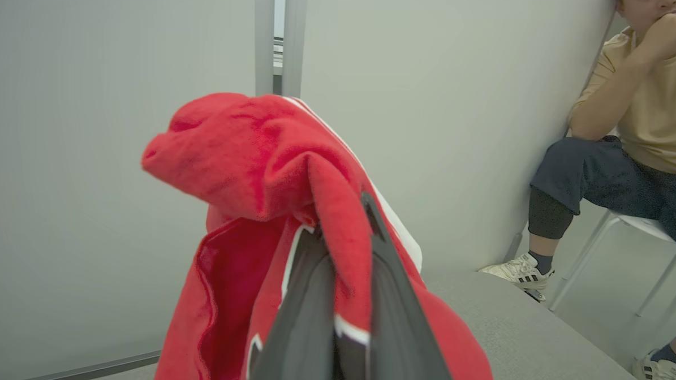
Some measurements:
Question: What's the depth to pixel <571, 72>? A rough figure will do.
Answer: 33 in

Question: What's the depth to pixel <50, 368>? A rough figure will do.
Answer: 23 in

Question: What's the depth to pixel <89, 294>? A rough figure will do.
Answer: 22 in

Question: What's the depth to pixel <343, 18>? A rough figure will do.
Answer: 20 in

Question: What's the depth to pixel <328, 91>? A rough figure will do.
Answer: 22 in

